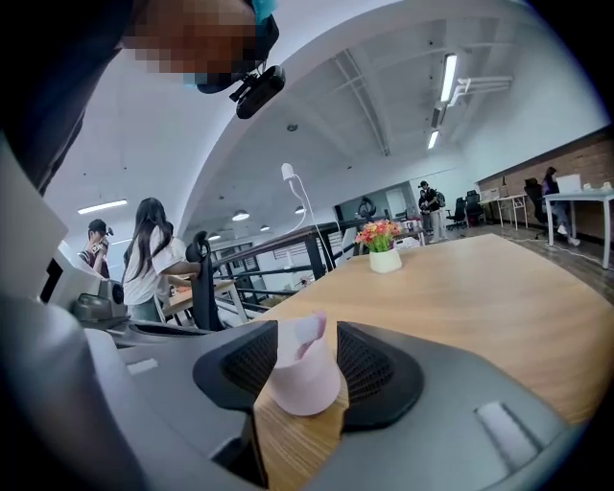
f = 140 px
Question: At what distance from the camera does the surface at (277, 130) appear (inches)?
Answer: Around 99.9 in

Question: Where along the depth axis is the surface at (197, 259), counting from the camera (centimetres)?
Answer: Around 72.0 cm

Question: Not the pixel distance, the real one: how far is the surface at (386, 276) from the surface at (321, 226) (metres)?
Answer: Around 0.525 m

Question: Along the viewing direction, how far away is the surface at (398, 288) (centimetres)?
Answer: Around 33.6 cm

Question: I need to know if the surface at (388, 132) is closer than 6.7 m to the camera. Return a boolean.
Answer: True

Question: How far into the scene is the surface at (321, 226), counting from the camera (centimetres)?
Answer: Around 87.9 cm

